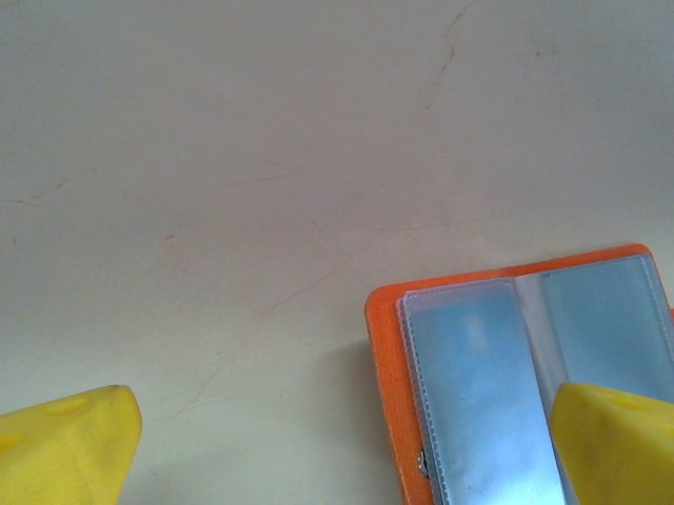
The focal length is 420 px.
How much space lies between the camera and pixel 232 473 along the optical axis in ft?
0.45

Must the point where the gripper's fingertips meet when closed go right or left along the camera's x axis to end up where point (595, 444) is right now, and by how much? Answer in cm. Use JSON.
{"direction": "right", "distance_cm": 4.8}

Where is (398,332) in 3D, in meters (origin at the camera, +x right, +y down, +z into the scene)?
(0.018, 0.023, 0.119)

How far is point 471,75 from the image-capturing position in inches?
7.24

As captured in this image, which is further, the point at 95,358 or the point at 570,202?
the point at 570,202

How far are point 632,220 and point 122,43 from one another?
227 mm

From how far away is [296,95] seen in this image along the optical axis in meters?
0.17

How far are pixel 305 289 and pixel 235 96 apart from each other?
3.21 inches

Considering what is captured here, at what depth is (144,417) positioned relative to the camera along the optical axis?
5.34 inches

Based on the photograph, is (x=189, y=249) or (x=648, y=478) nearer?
(x=648, y=478)

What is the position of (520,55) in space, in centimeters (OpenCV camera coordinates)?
(8.5, -9.2, 19.1)

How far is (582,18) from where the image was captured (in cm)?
20.2

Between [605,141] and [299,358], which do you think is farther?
[605,141]

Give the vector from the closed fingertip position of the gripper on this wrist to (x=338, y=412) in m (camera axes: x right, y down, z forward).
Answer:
(-0.001, 0.022, 0.053)

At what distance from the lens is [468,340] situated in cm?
12.7

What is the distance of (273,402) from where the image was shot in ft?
0.47

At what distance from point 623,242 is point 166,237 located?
19.0 cm

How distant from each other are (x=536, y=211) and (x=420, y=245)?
55mm

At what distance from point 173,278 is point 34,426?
0.08 meters

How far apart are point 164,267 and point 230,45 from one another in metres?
0.09

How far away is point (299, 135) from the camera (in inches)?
6.47

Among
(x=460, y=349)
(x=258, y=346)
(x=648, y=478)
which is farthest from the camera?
(x=258, y=346)

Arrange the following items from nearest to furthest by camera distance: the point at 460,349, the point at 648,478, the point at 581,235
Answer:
the point at 648,478 < the point at 460,349 < the point at 581,235

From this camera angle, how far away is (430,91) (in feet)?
0.59

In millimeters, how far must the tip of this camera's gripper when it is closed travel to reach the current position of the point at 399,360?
30

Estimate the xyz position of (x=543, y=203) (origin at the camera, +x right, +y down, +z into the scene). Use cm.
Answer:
(8.9, -2.1, 17.7)

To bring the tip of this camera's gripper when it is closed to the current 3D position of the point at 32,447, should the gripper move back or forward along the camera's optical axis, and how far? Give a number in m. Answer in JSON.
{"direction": "back", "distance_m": 0.028}
